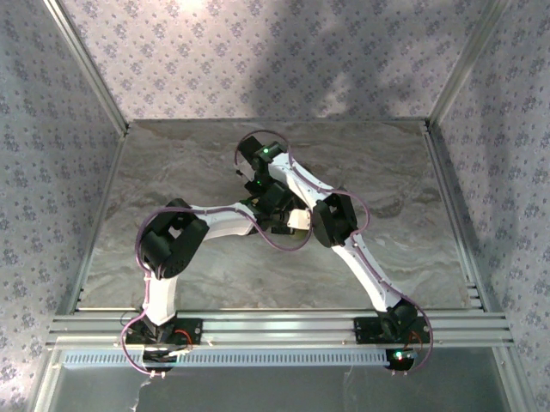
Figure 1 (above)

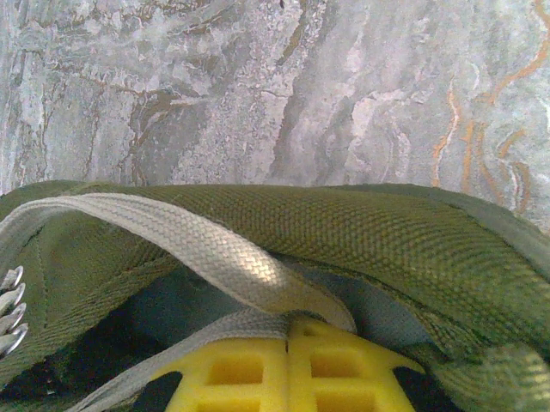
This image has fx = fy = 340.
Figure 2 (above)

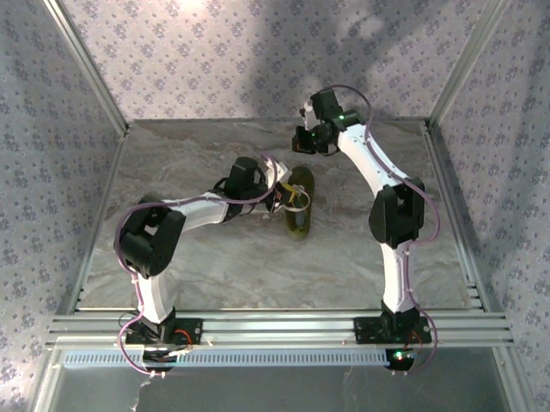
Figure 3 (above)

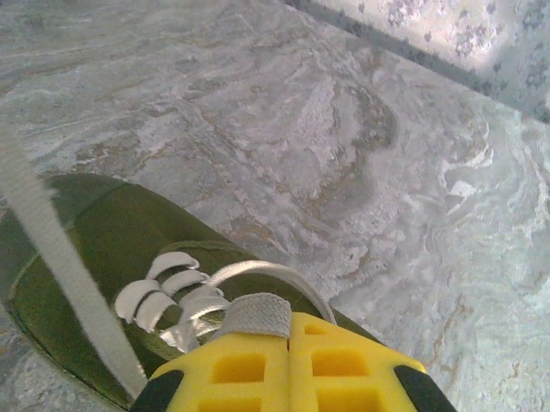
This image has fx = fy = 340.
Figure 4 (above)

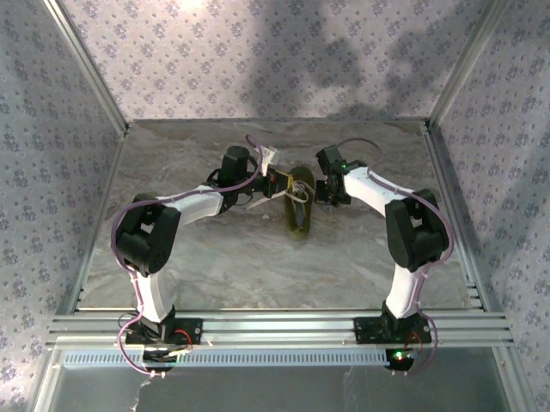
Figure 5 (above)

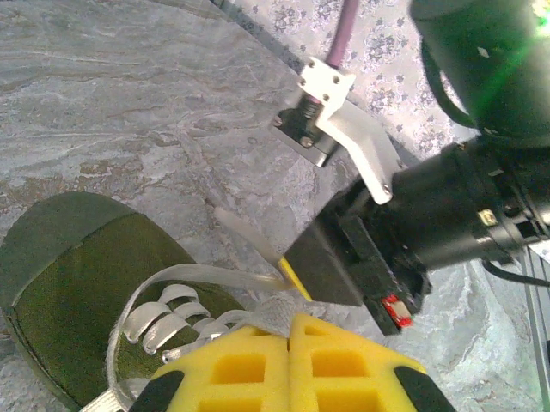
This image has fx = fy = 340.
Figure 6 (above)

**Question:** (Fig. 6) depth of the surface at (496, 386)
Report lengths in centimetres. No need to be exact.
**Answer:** 35 centimetres

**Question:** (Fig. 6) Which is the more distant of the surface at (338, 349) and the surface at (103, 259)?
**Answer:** the surface at (103, 259)

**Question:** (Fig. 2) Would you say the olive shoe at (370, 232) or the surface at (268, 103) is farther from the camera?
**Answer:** the surface at (268, 103)

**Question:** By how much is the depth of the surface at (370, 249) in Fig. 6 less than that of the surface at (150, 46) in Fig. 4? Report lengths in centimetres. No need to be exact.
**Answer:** 21 centimetres

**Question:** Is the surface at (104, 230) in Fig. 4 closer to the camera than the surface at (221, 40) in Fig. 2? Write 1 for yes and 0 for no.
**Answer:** 0

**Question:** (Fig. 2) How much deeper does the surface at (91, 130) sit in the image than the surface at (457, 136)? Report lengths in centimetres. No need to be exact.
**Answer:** 9 centimetres

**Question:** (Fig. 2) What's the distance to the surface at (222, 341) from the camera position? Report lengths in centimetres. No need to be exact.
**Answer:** 8 centimetres

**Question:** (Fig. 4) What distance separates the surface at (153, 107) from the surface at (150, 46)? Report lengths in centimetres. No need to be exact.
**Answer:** 10 centimetres

